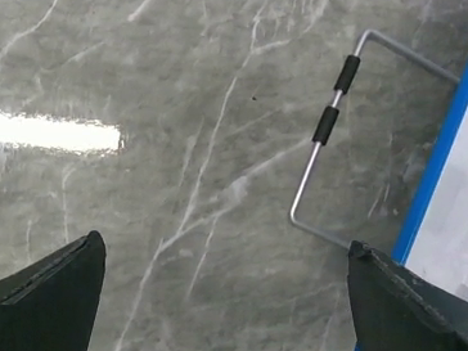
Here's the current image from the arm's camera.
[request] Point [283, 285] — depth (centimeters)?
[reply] 34.6 centimeters
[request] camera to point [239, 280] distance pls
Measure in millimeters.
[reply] 339 millimeters
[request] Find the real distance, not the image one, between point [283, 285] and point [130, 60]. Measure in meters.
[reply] 0.182 meters
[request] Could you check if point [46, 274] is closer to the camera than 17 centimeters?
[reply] yes
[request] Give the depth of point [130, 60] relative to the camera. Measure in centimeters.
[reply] 32.7 centimeters
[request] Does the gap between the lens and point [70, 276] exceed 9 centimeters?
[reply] yes
